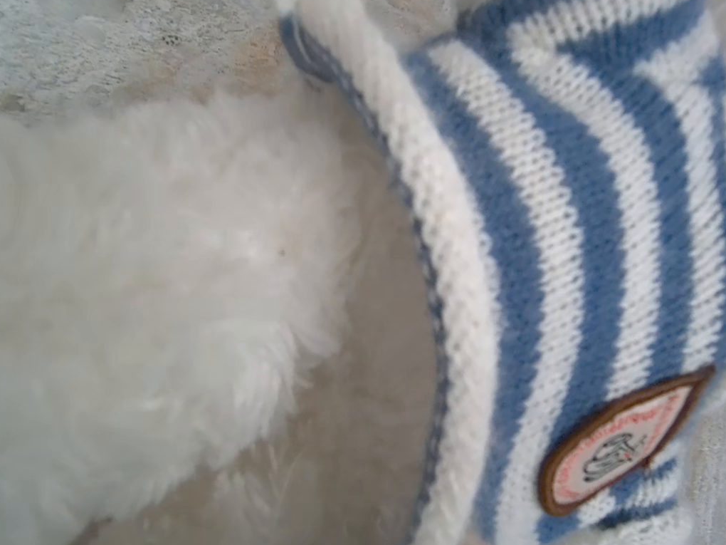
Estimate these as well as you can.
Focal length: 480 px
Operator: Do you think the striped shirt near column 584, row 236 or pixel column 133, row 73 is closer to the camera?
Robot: The striped shirt near column 584, row 236
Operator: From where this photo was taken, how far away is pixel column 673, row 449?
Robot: 102 mm
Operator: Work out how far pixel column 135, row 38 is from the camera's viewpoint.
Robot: 195 mm
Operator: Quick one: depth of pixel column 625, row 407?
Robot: 83 mm
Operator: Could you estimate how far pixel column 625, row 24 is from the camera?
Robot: 78 mm
